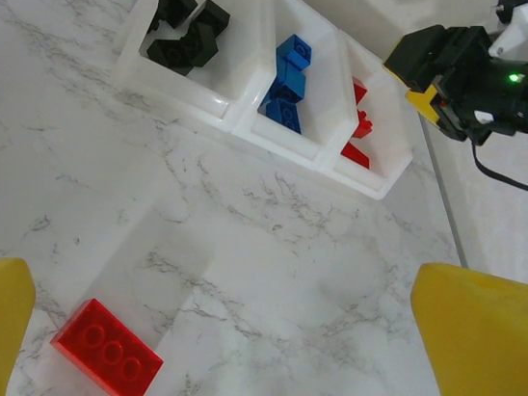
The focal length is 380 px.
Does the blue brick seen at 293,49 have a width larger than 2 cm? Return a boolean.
True

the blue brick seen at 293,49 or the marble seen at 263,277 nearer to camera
The marble

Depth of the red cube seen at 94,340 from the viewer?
About 22.7 cm

